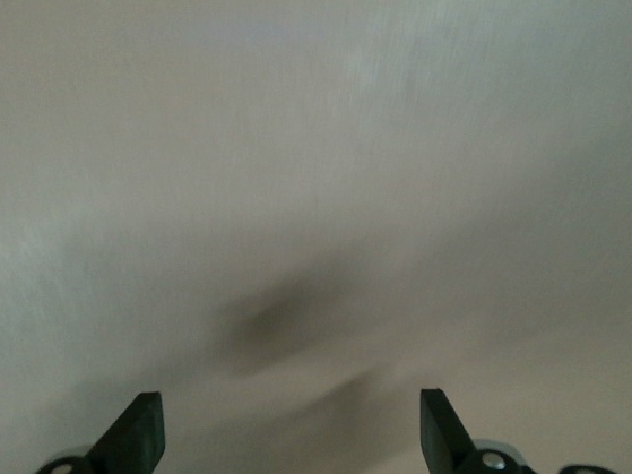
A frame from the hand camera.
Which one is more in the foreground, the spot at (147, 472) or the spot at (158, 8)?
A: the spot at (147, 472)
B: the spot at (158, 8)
A
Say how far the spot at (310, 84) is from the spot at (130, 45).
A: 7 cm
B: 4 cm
A
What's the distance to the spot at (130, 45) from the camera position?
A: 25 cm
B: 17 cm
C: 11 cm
B
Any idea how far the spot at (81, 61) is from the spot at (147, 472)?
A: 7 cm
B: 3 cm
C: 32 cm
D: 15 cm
D
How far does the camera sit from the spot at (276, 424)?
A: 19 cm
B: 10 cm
A
